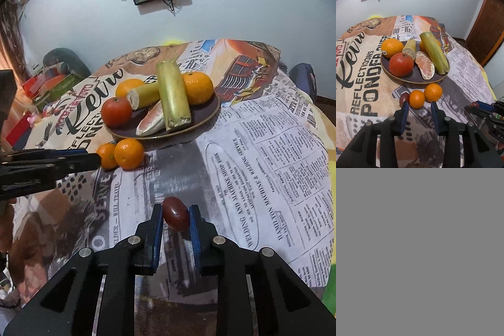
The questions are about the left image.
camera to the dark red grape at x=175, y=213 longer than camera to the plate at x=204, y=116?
No.
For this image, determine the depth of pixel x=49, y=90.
~1.026m.
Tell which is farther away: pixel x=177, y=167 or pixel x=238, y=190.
Pixel x=177, y=167.
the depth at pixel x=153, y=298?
~0.102m.
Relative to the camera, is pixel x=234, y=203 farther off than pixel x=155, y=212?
Yes.
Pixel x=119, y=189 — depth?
~0.179m.
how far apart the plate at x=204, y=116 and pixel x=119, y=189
~0.146m.
